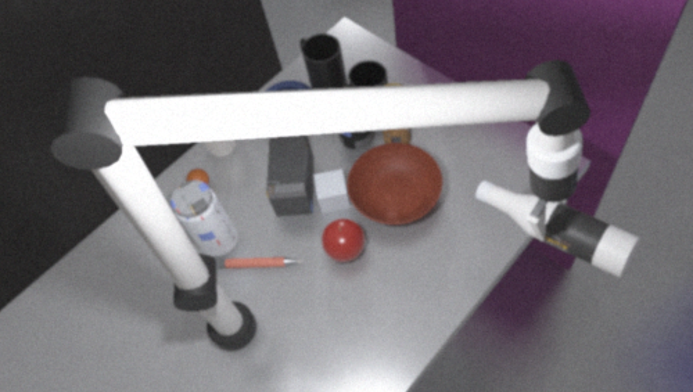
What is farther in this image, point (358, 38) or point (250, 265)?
point (358, 38)

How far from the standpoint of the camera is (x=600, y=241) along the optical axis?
80.9cm

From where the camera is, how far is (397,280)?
1050 mm

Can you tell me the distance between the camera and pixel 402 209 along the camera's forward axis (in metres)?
1.112

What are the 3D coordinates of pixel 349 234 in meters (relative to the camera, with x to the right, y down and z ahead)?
(0.006, 0.063, 1.033)

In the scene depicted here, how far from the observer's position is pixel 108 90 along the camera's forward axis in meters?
0.582

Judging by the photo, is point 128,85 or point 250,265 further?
point 128,85

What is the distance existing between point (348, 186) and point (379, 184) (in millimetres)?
67

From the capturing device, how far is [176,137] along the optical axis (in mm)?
585

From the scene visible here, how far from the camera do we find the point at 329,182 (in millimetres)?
1106

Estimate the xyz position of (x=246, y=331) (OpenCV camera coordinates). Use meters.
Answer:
(-0.153, 0.209, 1.004)

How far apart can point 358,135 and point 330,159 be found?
0.078m

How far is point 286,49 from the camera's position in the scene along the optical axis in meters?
2.415

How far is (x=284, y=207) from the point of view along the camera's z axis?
43.79 inches

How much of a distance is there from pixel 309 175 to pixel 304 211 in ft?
0.210

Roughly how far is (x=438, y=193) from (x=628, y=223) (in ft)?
3.511

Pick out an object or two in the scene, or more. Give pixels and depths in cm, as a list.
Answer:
- mug (327, 69): 118.5 cm
- marker (255, 262): 108.4 cm
- box (290, 175): 108.5 cm
- cube (331, 191): 109.5 cm
